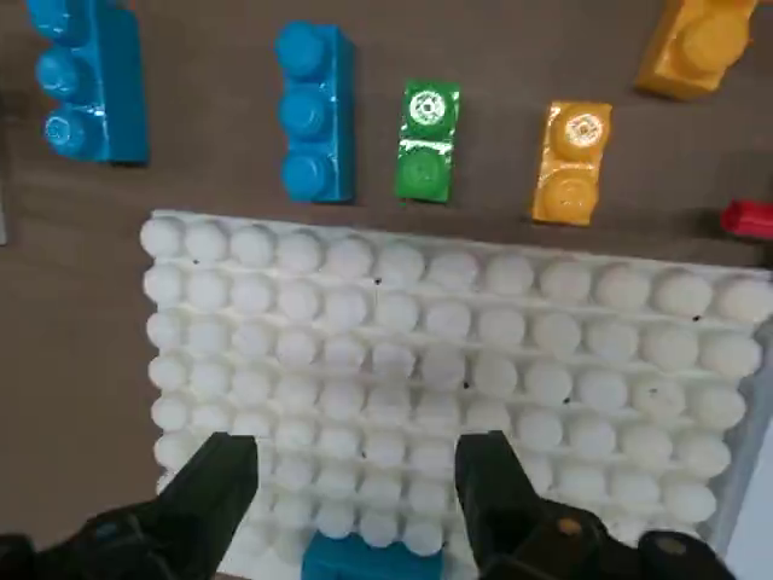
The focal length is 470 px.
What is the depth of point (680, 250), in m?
0.282
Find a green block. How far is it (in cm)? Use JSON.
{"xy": [425, 141], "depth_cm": 24.7}
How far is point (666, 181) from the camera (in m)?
0.274
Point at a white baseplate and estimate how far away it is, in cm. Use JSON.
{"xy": [604, 364], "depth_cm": 27.5}
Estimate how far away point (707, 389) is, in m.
0.265
